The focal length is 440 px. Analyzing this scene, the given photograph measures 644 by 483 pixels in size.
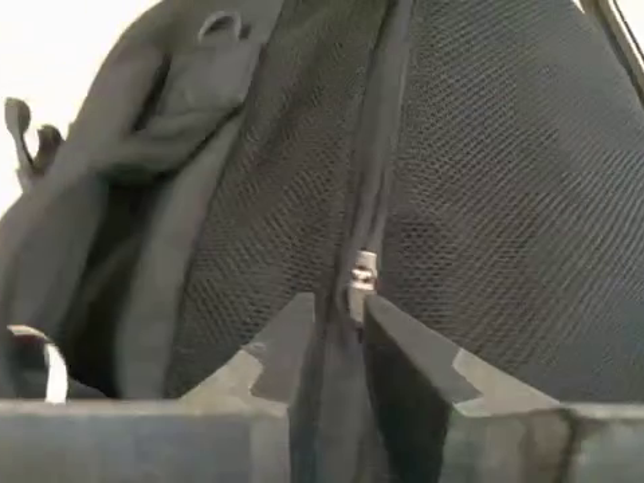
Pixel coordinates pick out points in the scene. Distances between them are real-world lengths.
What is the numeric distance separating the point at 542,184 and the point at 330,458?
13.7cm

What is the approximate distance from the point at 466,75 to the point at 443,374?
0.485ft

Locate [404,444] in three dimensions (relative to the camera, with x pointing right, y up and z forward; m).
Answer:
(0.015, -0.036, 0.078)

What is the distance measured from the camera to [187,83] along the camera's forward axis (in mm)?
146

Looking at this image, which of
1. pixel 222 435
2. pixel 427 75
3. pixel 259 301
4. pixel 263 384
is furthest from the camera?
pixel 427 75

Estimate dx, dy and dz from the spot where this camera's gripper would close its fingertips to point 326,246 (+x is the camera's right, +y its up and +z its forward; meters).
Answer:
(-0.004, 0.017, 0.022)

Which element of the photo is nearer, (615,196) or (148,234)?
(148,234)

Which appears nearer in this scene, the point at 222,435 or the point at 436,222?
the point at 222,435

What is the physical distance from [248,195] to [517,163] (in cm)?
11.2

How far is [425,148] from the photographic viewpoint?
6.36 inches

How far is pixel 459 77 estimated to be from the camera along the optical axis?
0.178 metres

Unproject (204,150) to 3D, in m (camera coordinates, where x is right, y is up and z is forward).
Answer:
(-0.038, 0.030, 0.141)

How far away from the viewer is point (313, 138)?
14.7 cm

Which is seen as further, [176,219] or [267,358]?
[176,219]

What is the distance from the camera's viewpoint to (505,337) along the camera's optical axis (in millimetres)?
157

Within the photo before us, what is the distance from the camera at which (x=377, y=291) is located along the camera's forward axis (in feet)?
0.460

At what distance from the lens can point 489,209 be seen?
0.549 feet

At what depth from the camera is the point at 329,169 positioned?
0.465 feet

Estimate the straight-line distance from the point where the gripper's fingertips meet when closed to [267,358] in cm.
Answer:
4.2

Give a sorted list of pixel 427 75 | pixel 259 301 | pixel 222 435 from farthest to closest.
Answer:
pixel 427 75 → pixel 259 301 → pixel 222 435

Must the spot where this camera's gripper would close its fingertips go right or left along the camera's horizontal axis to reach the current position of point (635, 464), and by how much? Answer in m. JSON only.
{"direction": "right", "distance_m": 0.020}

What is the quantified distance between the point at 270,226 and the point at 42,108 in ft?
0.459

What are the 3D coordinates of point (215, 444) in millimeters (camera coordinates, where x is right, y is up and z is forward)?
(-8, -16, 33)

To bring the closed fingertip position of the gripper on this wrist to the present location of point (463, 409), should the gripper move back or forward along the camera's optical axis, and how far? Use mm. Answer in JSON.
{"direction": "back", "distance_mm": 52}

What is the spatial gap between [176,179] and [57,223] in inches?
1.50

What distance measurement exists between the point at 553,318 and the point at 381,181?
0.087m

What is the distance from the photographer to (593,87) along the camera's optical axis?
216 mm
